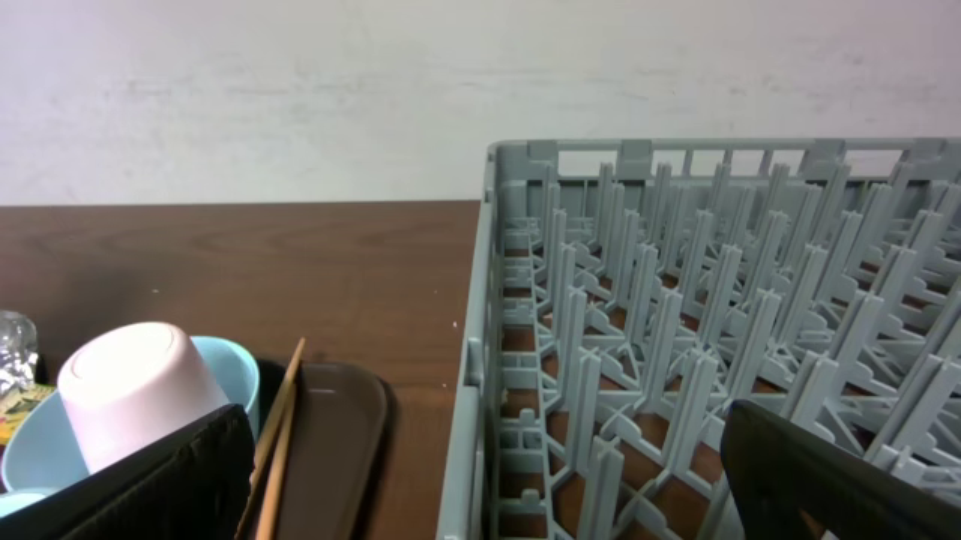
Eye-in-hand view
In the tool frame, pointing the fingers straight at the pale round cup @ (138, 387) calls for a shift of 16 centimeters left and 7 centimeters down.
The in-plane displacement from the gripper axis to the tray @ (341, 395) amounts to 9 centimeters left and 15 centimeters down.
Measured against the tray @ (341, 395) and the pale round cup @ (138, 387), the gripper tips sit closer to the pale round cup.
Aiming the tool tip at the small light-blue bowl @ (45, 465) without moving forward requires 23 centimeters left and 13 centimeters down.
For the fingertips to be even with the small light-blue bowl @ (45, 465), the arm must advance 11 centimeters.
